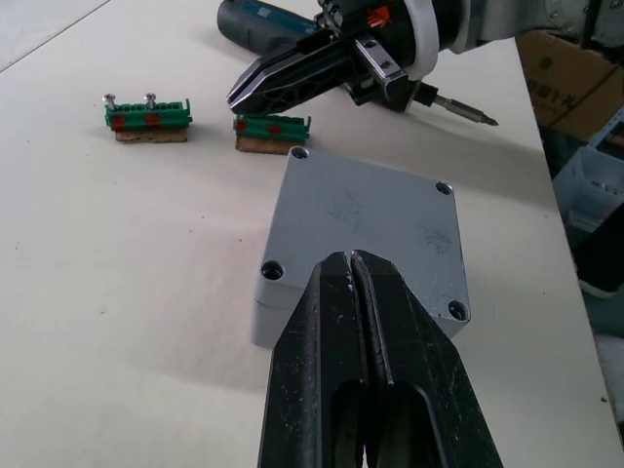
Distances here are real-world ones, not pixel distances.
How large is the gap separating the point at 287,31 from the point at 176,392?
0.25 meters

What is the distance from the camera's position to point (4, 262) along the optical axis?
172 mm

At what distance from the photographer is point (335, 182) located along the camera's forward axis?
0.17 meters

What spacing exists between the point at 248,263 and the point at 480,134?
0.22 meters

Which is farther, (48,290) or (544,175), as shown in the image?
(544,175)

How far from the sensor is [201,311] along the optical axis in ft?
0.58

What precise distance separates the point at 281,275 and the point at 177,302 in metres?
0.07

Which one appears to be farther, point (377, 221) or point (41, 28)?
point (41, 28)

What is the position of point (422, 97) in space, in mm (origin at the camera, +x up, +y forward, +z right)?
(104, 295, 85)

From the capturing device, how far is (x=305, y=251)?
0.14 m

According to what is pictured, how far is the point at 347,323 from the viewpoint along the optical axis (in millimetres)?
66

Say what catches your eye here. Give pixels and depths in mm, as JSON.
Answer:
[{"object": "electric screwdriver", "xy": [258, 19], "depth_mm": 287}]

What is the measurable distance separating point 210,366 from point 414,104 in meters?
0.26

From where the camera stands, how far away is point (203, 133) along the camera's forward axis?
24.9cm

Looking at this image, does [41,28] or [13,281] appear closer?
[13,281]

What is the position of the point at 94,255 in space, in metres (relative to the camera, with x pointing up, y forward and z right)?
(-0.011, 0.183, -0.105)

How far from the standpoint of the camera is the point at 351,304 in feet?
0.23

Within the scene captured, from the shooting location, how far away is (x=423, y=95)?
0.29 metres
